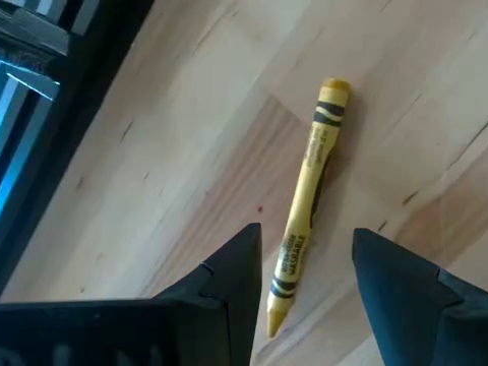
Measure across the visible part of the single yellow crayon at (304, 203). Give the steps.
True size ≈ 9.1 cm
Edge pixels: (268, 336), (339, 78)
Apparent size = √((339 − 268)² + (336 − 78)²) = 268 px
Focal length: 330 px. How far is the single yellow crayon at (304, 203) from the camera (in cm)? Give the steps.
Depth = focal length × true size / apparent size = 330 × 9.1 / 268 = 11.2 cm
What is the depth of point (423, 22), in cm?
9.4
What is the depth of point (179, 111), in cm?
12.4
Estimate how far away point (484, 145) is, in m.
0.093
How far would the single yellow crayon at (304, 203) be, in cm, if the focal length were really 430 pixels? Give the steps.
Depth = focal length × true size / apparent size = 430 × 9.1 / 268 = 14.6 cm
